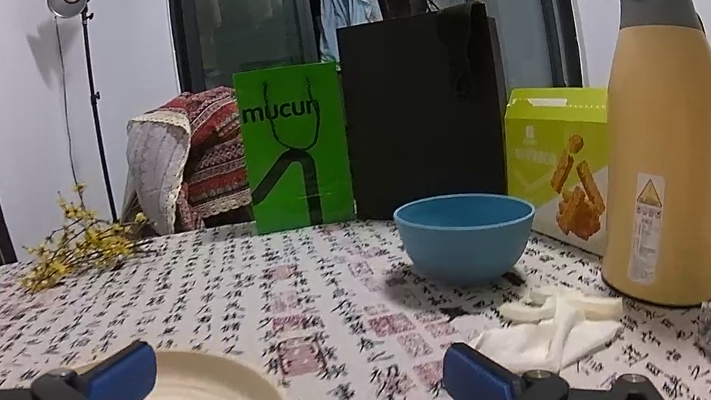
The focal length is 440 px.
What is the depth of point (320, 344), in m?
0.374
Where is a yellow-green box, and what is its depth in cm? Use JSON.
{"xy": [554, 130], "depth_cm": 49.1}
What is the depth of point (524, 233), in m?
0.396
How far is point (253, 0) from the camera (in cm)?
208.6
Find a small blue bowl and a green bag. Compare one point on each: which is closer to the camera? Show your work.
Small blue bowl: at (463, 240), depth: about 38.8 cm
Green bag: at (291, 109), depth: about 71.9 cm
Compare the depths: 38.8 < 71.9
Closer to the camera: small blue bowl
